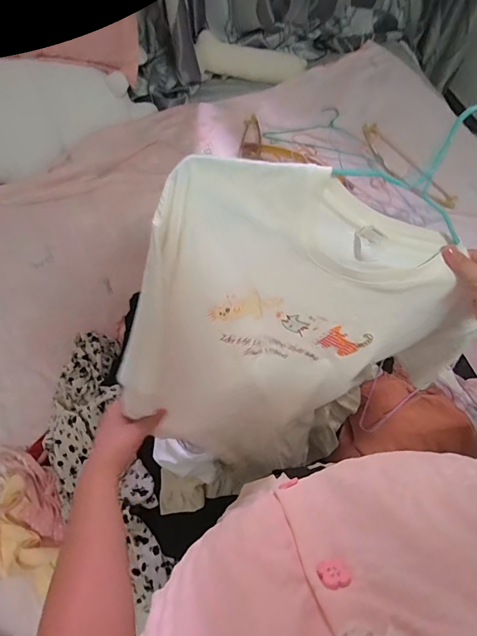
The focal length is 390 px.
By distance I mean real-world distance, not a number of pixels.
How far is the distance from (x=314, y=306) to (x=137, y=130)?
37.19 inches

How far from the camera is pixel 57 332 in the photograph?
96.7 cm

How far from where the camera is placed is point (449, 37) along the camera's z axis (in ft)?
4.678

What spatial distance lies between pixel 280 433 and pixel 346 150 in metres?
0.909

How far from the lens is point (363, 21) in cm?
130.8

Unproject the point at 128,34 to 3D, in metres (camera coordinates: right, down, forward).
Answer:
(-0.300, -0.775, 1.065)

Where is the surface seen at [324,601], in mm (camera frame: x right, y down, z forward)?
(43, 140, 191)

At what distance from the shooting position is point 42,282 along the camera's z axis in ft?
3.362

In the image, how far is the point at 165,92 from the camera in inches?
48.00

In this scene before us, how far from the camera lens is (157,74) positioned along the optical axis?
1228mm

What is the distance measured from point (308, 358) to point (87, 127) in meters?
0.978

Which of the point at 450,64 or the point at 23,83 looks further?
the point at 450,64

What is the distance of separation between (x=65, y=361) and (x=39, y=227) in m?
0.399

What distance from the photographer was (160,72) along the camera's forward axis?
127.6cm

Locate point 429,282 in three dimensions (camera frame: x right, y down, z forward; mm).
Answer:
(230, -42, 468)

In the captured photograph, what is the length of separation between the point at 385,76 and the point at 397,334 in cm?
109.1

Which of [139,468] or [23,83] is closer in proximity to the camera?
[139,468]

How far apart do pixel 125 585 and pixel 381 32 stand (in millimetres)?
1652

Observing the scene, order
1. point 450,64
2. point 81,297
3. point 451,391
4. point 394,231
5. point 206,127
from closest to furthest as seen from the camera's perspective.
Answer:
point 394,231, point 451,391, point 81,297, point 206,127, point 450,64

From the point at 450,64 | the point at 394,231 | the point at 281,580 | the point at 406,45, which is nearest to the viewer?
the point at 281,580

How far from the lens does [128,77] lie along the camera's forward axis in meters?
1.119

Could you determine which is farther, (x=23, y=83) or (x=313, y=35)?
(x=313, y=35)

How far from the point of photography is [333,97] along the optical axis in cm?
121.5
